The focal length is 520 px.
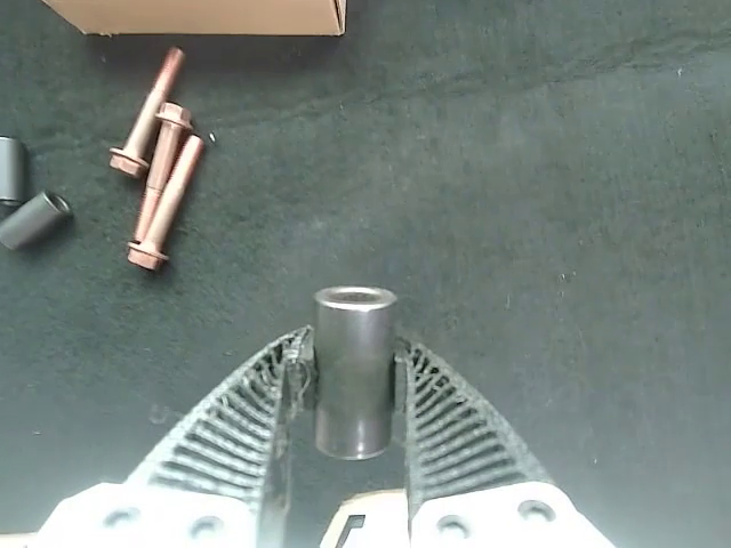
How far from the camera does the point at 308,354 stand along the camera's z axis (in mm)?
124

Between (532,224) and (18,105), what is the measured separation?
0.321m

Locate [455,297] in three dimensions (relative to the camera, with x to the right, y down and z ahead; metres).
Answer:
(0.049, 0.016, 0.274)

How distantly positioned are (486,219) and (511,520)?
0.708 ft

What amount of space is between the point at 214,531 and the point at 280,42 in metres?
0.290

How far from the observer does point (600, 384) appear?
261 millimetres

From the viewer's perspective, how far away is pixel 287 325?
285 millimetres

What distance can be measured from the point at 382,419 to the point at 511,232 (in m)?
0.175

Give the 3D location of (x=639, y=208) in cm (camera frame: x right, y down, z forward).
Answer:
(14.3, -3.1, 26.9)

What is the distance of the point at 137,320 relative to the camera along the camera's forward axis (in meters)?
0.298

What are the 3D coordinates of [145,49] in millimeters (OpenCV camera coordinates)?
(-132, -133, 318)

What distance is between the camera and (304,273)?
0.942ft

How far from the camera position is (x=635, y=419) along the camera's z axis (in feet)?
0.842

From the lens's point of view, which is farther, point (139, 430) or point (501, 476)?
point (139, 430)

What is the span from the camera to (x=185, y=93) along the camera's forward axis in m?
0.312

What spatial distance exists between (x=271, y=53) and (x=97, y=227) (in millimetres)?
146

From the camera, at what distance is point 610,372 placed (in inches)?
10.27

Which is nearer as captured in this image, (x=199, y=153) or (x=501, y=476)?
(x=501, y=476)

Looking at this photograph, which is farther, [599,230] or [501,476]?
[599,230]

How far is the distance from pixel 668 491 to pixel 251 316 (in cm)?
22.8

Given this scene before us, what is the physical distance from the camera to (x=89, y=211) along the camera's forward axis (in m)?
0.311
